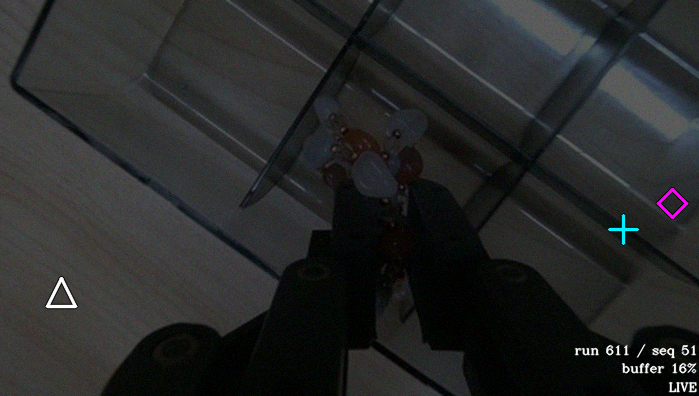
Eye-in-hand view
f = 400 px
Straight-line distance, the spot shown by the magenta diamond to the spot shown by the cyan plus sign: 0.018 m.
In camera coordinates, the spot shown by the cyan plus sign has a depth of 0.127 m.
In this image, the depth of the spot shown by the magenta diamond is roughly 0.126 m.
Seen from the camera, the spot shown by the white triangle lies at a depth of 0.162 m.
